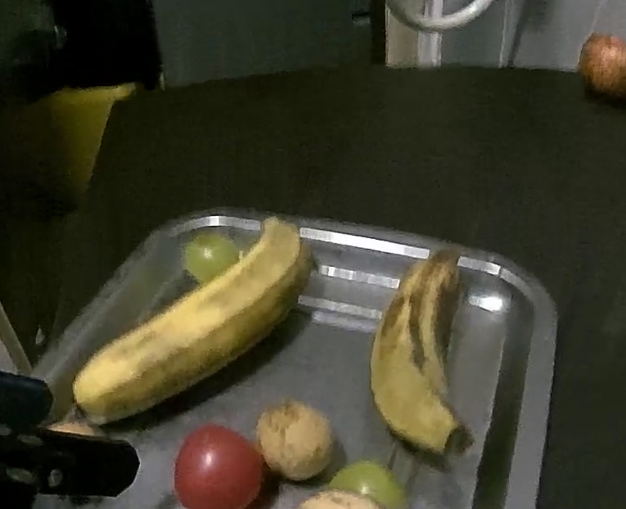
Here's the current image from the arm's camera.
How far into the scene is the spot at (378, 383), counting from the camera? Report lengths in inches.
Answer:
Roughly 8.9 inches.
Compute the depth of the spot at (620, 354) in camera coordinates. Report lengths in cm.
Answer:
It's roughly 25.8 centimetres from the lens.
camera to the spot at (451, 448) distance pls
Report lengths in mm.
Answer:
That's 198 millimetres.
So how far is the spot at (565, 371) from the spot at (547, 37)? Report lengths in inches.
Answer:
roughly 22.2 inches
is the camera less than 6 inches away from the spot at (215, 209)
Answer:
No.
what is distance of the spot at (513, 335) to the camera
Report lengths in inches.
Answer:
It's 10.3 inches away.
